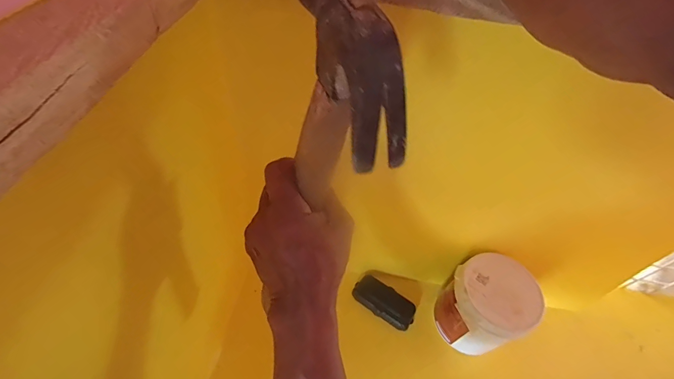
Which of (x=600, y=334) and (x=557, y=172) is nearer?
(x=557, y=172)

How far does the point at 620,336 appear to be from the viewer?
626 mm

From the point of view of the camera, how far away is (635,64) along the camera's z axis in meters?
0.224

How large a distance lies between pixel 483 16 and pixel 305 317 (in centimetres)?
26.8

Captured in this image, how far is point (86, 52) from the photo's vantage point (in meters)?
0.153

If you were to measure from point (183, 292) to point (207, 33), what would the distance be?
0.278m

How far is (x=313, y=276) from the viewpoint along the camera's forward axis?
0.899 ft

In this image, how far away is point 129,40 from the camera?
0.588 feet

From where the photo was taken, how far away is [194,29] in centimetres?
32.8

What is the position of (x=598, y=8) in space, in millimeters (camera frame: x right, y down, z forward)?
(153, -106, 209)

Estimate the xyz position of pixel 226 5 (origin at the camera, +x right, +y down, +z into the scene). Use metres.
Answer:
(-0.107, -0.178, 0.335)

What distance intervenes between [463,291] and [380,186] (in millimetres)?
190

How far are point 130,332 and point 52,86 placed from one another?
0.238 metres

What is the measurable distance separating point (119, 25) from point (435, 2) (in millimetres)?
218

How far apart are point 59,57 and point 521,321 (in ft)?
1.785

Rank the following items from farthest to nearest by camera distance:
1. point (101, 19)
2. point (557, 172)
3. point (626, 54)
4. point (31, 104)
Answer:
1. point (557, 172)
2. point (626, 54)
3. point (101, 19)
4. point (31, 104)

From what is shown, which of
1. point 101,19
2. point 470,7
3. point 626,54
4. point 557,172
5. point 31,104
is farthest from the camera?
point 557,172

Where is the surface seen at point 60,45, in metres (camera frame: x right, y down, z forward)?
(-0.114, -0.060, 0.142)

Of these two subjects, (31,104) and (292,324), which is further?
(292,324)

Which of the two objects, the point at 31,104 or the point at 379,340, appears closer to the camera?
the point at 31,104

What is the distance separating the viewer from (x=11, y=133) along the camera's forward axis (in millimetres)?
127

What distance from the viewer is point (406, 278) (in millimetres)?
656

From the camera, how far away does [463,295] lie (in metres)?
0.500
